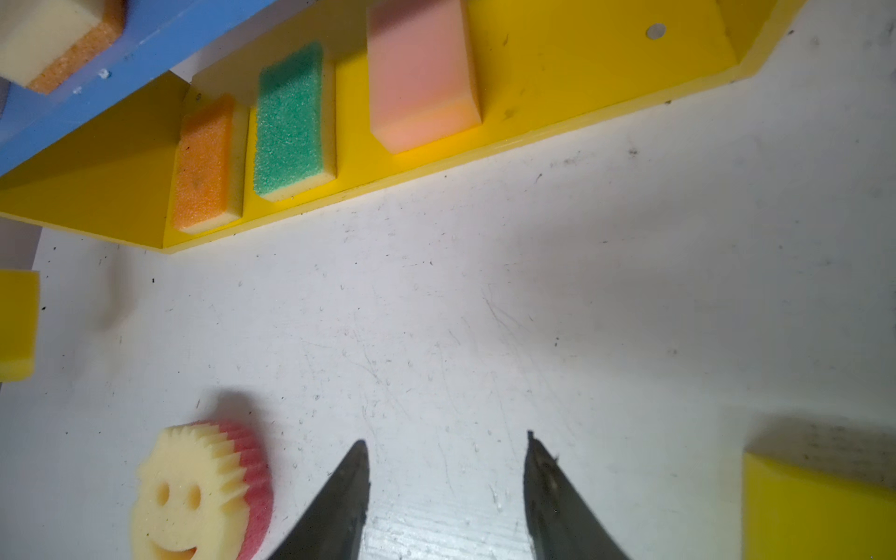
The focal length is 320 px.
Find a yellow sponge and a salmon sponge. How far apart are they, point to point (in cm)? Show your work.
Yellow sponge: pixel (816, 516), depth ≈ 11.1 cm
Salmon sponge: pixel (203, 506), depth ≈ 20.9 cm
Offset across the image ≈ 30.0 cm
Depth offset = 20.9 − 11.1 = 9.8 cm
Distance = √(offset across the image² + depth offset²) = √(30.0² + 9.8²) = 31.6 cm
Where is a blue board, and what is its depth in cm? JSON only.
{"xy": [169, 28], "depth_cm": 12.4}
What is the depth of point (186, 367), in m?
0.300
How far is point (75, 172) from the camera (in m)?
0.278
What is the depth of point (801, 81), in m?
0.161
